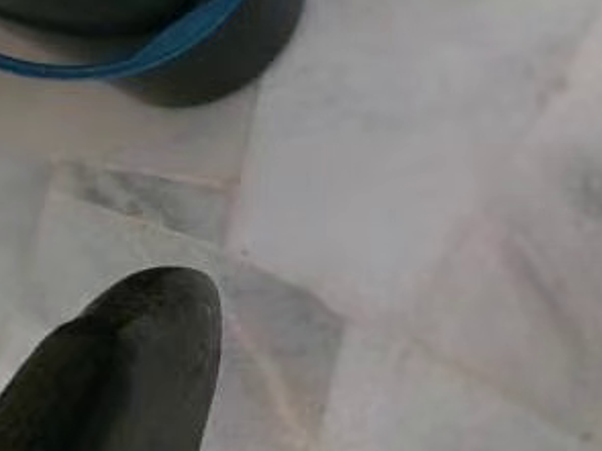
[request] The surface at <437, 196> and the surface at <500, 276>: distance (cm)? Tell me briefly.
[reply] Somewhere around 8.4 cm.
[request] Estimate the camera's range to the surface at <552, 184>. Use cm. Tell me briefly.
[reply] Close to 65.6 cm.
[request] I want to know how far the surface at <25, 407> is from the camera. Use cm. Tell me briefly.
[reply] Somewhere near 6.8 cm.
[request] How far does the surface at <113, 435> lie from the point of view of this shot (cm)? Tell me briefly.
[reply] Around 6.8 cm.
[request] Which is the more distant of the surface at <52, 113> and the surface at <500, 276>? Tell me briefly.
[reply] The surface at <52, 113> sits farther back.
